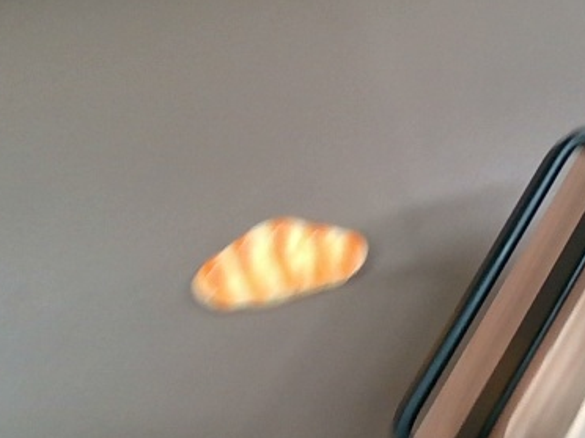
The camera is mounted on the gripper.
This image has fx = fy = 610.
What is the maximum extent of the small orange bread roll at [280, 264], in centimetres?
About 14cm.

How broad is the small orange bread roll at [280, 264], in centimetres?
I'd estimate 7cm.

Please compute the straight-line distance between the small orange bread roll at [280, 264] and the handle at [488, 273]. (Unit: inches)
The distance is about 10in.

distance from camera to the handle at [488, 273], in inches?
The handle at [488, 273] sits about 10in away.

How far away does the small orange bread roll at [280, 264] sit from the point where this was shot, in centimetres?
48cm from the camera.

